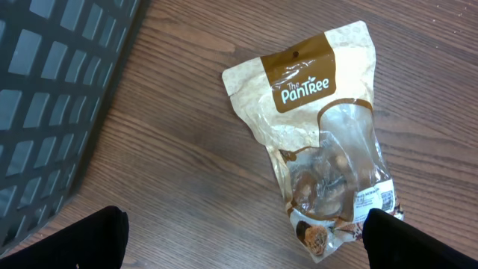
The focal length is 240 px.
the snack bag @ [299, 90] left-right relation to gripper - right
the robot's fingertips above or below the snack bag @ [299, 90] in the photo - below
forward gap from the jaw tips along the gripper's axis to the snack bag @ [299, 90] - 17.0cm
